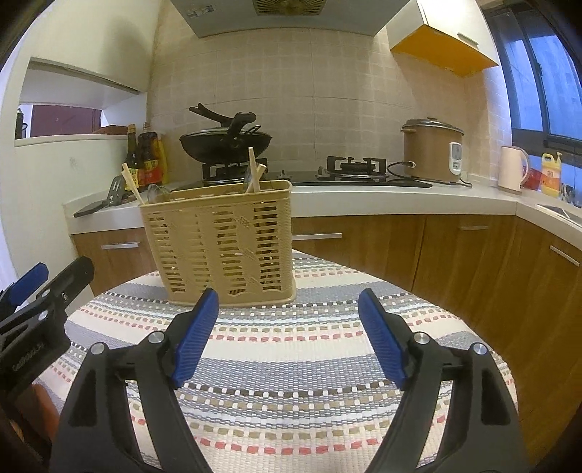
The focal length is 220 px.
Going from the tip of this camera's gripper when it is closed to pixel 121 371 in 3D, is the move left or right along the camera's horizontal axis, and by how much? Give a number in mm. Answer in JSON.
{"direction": "left", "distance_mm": 62}

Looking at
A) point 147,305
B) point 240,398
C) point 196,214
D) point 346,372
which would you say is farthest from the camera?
point 147,305

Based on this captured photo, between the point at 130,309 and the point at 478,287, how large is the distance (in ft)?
3.22

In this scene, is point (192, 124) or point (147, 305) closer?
point (147, 305)

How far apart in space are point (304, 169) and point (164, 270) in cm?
83.7

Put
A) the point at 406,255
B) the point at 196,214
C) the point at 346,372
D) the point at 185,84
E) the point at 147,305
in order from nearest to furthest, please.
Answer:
the point at 346,372 → the point at 196,214 → the point at 147,305 → the point at 406,255 → the point at 185,84

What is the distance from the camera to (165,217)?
22.6 centimetres

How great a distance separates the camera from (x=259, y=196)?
22.2cm

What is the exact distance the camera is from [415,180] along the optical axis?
0.60 meters

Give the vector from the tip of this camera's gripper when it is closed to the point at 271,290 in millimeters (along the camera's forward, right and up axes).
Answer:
(144, -24, -30)

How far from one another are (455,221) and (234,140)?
640 millimetres

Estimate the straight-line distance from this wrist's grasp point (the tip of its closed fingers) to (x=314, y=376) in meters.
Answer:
0.11

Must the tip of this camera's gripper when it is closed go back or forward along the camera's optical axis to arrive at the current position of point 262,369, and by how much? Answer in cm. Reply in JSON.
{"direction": "forward", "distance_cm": 5.8}

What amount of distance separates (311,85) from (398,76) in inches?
18.60

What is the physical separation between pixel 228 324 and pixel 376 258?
15.35 inches

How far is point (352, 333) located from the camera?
0.733 ft

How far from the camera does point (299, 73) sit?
82.0cm

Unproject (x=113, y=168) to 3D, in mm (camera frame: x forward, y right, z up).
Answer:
(628, -676, 263)

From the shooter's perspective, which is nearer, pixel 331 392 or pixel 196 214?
pixel 331 392

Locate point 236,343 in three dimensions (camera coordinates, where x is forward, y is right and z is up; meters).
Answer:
(0.218, -0.058, -0.115)

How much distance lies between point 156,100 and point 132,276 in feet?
2.87

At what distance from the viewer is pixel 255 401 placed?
0.502 feet

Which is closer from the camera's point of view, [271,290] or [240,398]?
[240,398]

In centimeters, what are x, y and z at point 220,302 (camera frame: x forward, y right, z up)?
(27.3, -9.0, -8.5)

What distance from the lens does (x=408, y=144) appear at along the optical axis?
746mm

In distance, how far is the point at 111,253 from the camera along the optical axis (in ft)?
1.51

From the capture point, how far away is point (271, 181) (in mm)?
284
